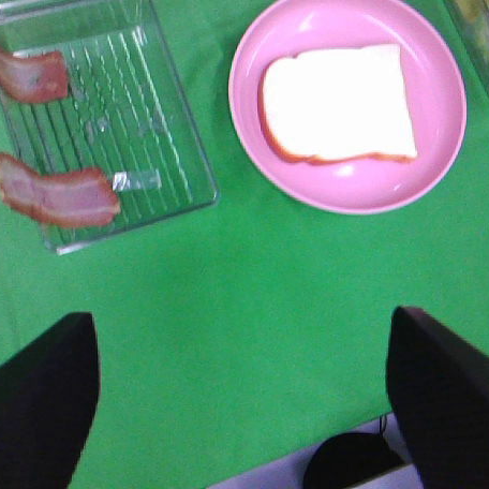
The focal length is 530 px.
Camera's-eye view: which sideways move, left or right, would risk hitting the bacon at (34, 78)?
left
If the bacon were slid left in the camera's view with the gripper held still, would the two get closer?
no
